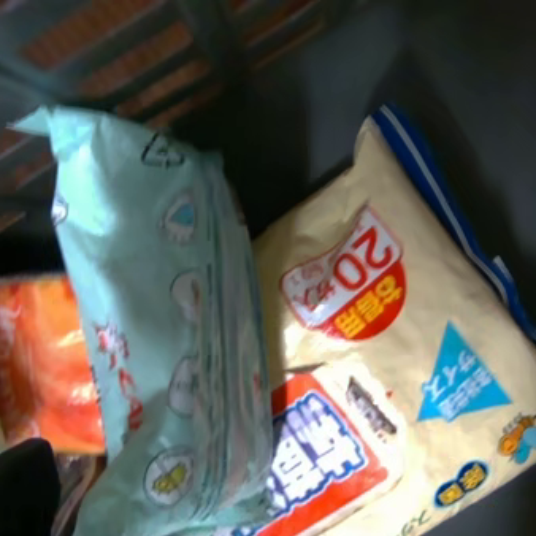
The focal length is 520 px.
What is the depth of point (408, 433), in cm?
16.0
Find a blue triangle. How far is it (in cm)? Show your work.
Pixel: (462, 389)
Edge pixels: (419, 411), (479, 362)
Span in the image = sqrt((479 - 419)**2 + (411 - 362)**2) = 77 px
Real span ~ 2.4 cm
Depth = focal length * real span / span in the image = 520 * 2.4 / 77 = 16.2 cm
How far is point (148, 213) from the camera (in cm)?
11.3
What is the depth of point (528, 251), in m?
0.194
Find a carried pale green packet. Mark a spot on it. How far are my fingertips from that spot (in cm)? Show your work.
Where the fingertips would meet: pixel (294, 468), depth ~ 9.5 cm
Carried pale green packet: pixel (153, 235), depth ~ 11.2 cm
Ahead = object depth - fingertip depth = 11.2 - 9.5 = 1.7 cm
Right of the fingertips ~ -3.1 cm
Down from the fingertips ~ -4.5 cm
Distance = sqrt(ahead**2 + right**2 + down**2) = sqrt(1.7**2 + (-3.1)**2 + (-4.5)**2) = 5.7 cm
